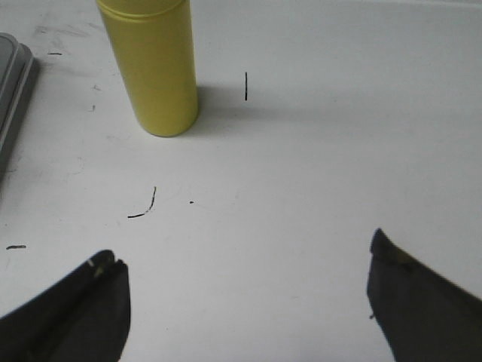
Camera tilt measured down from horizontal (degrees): 64
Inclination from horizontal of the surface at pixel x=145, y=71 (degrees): 88
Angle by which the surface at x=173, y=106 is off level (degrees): 89
